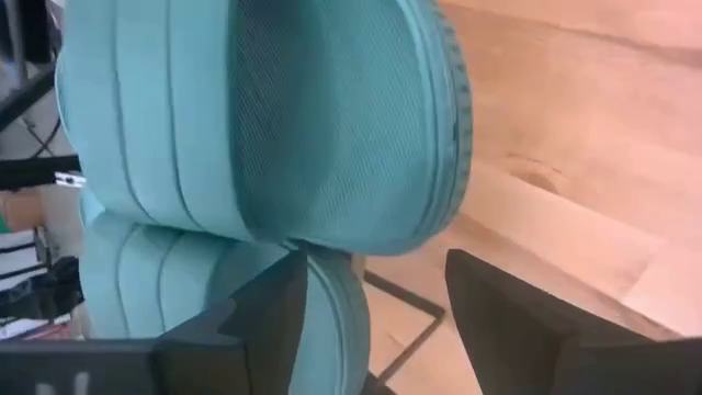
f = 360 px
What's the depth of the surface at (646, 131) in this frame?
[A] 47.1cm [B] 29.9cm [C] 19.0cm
[C]

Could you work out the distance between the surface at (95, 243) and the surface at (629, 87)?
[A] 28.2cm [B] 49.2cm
[A]

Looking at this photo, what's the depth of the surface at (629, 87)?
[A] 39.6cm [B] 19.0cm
[B]

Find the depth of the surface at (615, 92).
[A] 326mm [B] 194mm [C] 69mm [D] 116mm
[B]

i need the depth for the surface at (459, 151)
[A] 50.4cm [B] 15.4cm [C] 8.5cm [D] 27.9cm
[C]

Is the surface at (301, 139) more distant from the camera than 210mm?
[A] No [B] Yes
[A]

